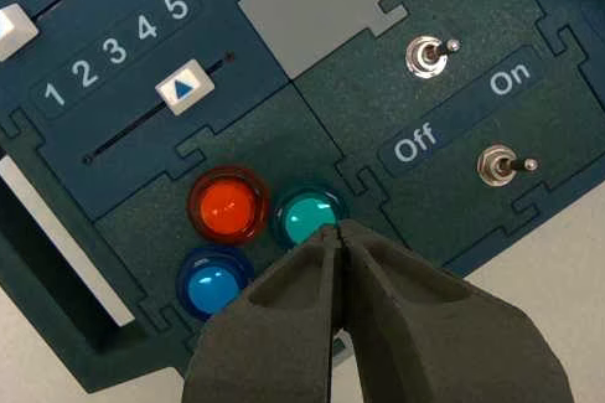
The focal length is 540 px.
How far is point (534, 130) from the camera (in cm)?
21.7
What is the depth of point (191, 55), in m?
0.208
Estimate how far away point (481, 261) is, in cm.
22.3
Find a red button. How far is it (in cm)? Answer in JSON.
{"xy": [228, 192], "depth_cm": 20.7}
